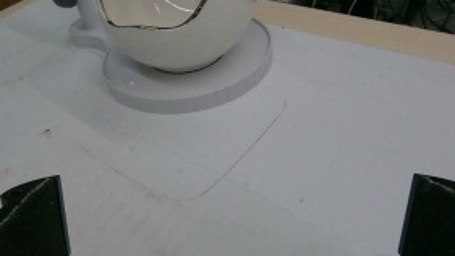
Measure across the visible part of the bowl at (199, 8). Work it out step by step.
True size ≈ 11.4 cm
Edges: (106, 26), (246, 26)
Size in the image = 246 - 106 = 140 px
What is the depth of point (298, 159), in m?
0.247
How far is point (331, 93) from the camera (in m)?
0.291
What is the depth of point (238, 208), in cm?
22.7
